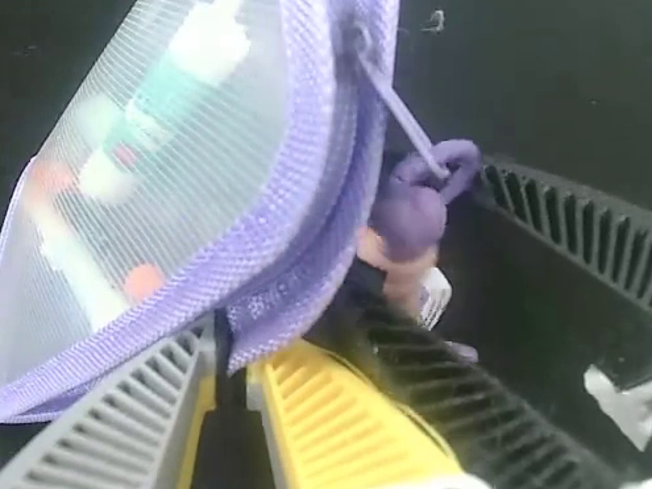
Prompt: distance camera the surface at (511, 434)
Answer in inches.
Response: 4.1 in

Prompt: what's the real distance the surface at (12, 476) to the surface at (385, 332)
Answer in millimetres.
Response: 67 mm

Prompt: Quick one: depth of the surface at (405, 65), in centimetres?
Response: 36.2 cm

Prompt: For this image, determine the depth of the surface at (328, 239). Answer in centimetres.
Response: 10.9 cm

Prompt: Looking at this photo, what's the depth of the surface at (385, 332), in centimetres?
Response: 11.7 cm

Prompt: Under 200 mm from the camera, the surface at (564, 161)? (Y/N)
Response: N

